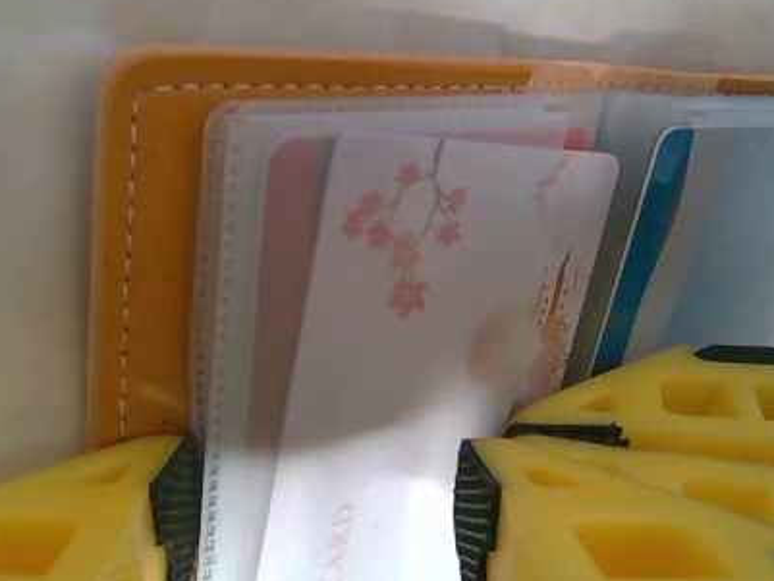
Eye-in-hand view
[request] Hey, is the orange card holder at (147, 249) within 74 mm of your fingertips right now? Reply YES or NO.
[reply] YES
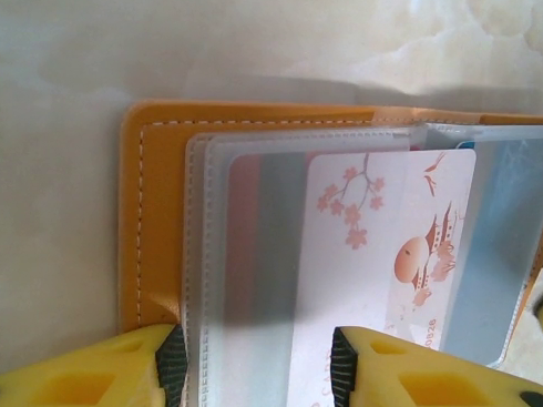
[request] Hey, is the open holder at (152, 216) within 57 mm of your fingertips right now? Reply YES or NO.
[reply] YES
